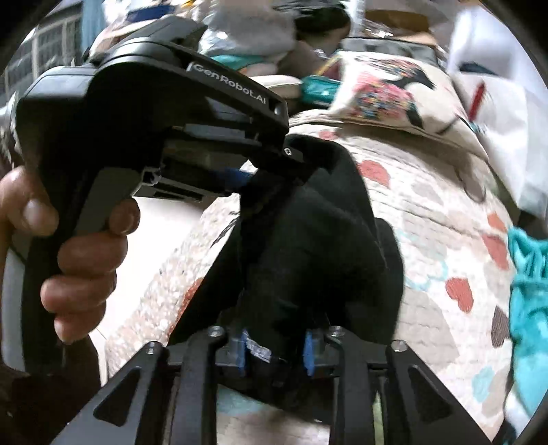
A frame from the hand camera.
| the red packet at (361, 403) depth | no red packet visible |
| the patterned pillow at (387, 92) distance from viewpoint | 307 millimeters |
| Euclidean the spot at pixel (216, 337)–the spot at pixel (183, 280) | 158 millimeters |
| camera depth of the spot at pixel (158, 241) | 671 millimeters |
